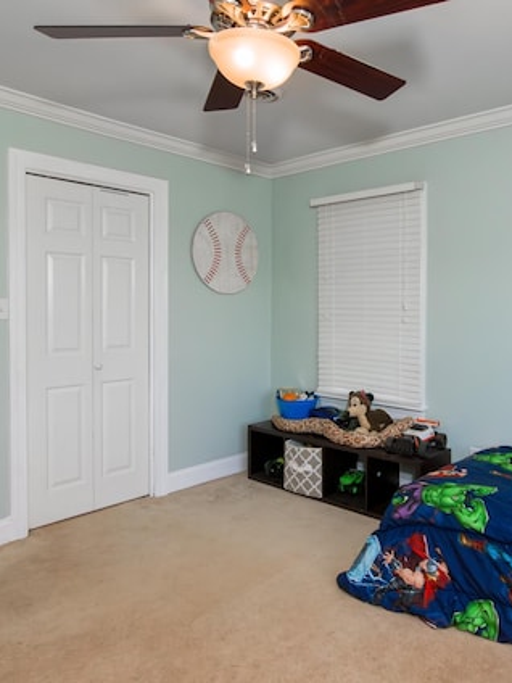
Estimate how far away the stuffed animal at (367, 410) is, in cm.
361.7
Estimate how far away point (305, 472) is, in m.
3.689
